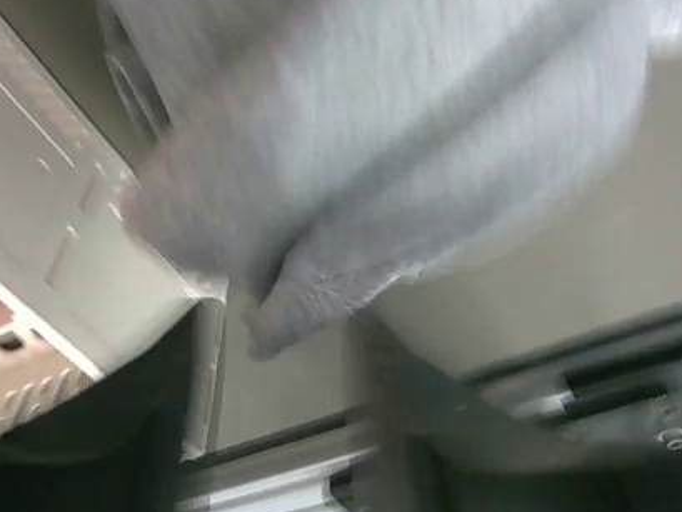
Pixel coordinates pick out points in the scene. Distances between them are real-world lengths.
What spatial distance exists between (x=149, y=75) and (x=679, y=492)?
0.670 feet

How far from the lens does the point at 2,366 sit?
1.027ft

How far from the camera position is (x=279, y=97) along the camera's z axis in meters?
0.16

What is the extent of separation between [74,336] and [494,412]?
0.453ft

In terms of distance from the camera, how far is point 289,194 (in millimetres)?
173

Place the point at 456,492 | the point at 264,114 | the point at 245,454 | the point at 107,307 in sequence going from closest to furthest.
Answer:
the point at 456,492, the point at 264,114, the point at 107,307, the point at 245,454

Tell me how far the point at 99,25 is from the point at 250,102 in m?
0.09

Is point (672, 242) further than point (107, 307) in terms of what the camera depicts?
Yes

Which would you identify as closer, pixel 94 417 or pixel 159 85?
pixel 94 417

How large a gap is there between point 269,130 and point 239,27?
0.148 feet

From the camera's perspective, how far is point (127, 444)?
84mm

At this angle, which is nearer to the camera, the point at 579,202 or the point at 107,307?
the point at 107,307

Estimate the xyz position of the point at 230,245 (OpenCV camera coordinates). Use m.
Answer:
(-0.030, -0.003, 0.173)

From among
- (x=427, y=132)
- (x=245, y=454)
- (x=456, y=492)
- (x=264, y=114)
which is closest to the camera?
(x=456, y=492)

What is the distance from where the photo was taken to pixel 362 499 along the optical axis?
0.41 metres

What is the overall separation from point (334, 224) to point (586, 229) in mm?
136

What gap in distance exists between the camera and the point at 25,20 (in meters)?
0.21

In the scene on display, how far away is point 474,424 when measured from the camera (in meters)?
0.08

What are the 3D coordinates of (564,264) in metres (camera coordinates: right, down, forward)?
(0.095, 0.003, 0.289)

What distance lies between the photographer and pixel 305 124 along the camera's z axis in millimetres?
166

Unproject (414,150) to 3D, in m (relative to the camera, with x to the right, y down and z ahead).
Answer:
(0.020, -0.030, 0.185)

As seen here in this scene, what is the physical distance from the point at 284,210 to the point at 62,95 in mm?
105

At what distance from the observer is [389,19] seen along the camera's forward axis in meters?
0.17
